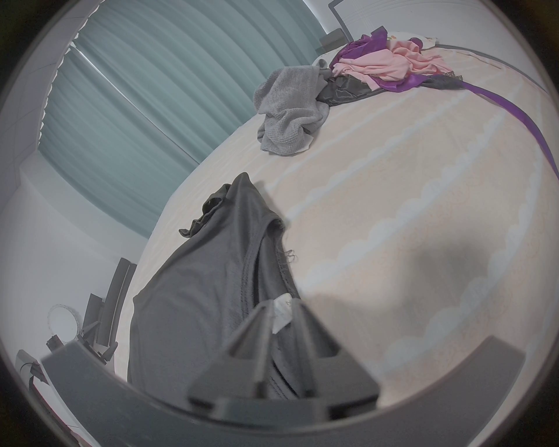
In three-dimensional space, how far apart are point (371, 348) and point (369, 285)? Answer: 4.1 cm
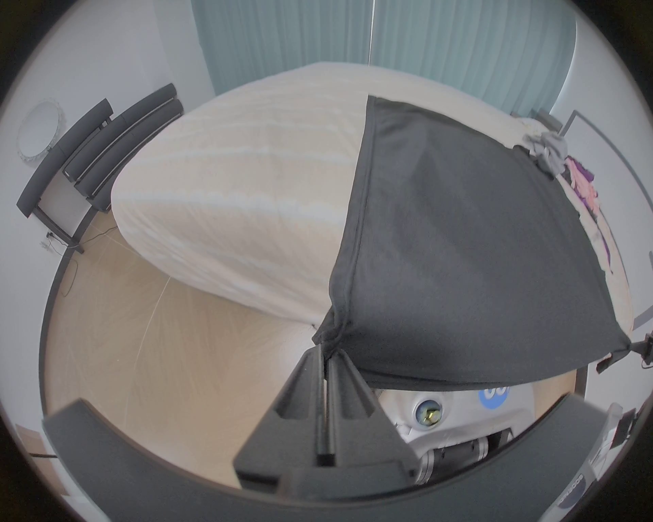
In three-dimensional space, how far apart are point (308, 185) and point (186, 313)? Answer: 64.4 cm
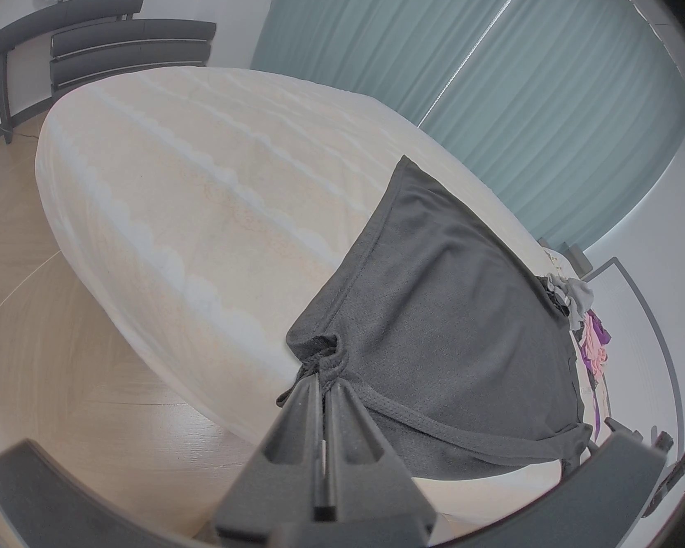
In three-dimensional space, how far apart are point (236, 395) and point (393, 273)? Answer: 13.5 cm
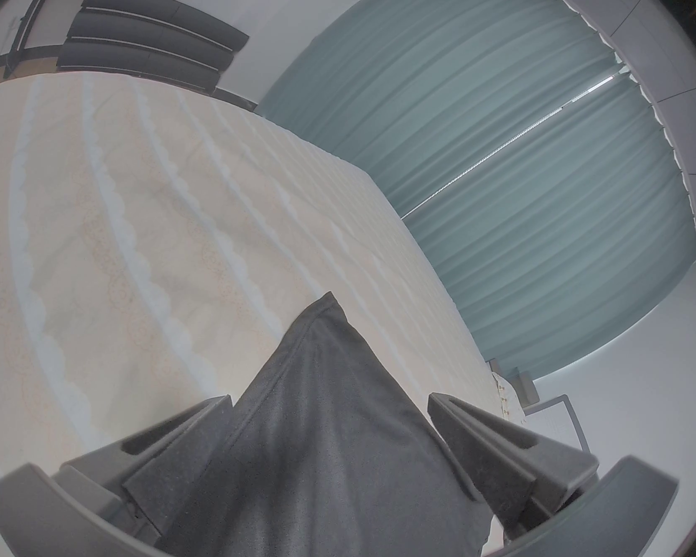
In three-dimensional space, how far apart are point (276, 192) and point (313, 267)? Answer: 13.5 cm
